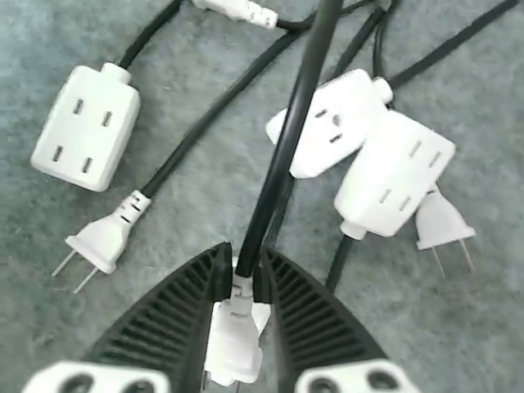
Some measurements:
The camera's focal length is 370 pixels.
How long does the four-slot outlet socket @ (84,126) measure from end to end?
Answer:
2.2 inches
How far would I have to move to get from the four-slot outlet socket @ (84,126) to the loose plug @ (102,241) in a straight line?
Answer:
2.0 inches
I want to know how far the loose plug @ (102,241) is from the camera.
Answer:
6.6 inches
